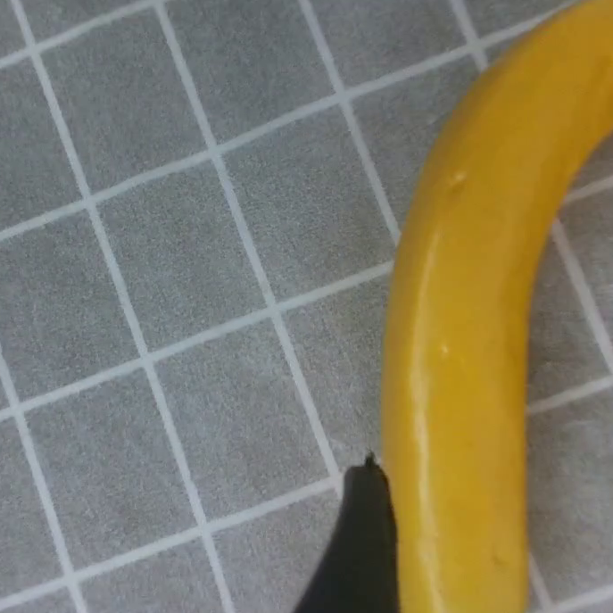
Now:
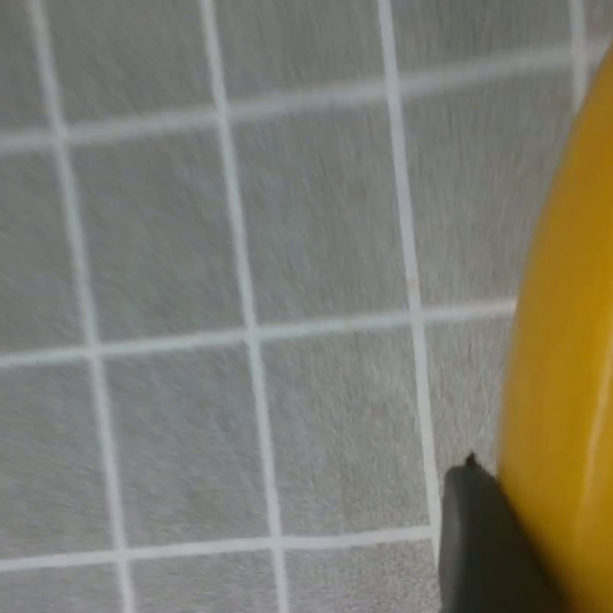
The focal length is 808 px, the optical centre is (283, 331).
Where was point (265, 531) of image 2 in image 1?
[192, 522]
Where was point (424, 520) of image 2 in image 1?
[323, 474]
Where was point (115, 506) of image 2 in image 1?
[60, 536]
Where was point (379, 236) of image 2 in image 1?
[229, 256]
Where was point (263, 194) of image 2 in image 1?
[128, 245]
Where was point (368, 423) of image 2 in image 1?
[257, 410]
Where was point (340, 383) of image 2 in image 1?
[225, 383]
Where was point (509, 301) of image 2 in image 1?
[344, 283]
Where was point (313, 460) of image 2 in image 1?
[219, 453]
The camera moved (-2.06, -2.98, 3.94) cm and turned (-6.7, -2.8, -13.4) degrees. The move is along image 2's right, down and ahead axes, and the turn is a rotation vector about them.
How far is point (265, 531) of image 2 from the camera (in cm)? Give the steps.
Same point in image 1: (192, 522)
Lens distortion: small
Without the rotation = (192, 522) rotated by (6.7, 2.8, 13.4) degrees = (203, 404)
Shift in y = 404 - 531 = -127 px
Pixels from centre = 404 - 331 = 73 px
Depth = (focal length × move down - pixels from centre × move ahead) / shift = (808 × (-2.98) - 73 × 3.94) / (-127) = (-2407.84 - 287.62) / (-127) = -2695.46 / (-127) = 21.2 cm
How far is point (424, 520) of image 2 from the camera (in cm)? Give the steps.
Same point in image 1: (323, 474)
Lens distortion: small
Without the rotation = (323, 474) rotated by (6.7, 2.8, 13.4) degrees = (339, 389)
Shift in y = 389 - 520 = -131 px
Pixels from centre = 389 - 331 = 58 px
Depth = (focal length × move down - pixels from centre × move ahead) / shift = (808 × (-2.98) - 58 × 3.94) / (-131) = (-2407.84 - 228.52) / (-131) = -2636.36 / (-131) = 20.1 cm
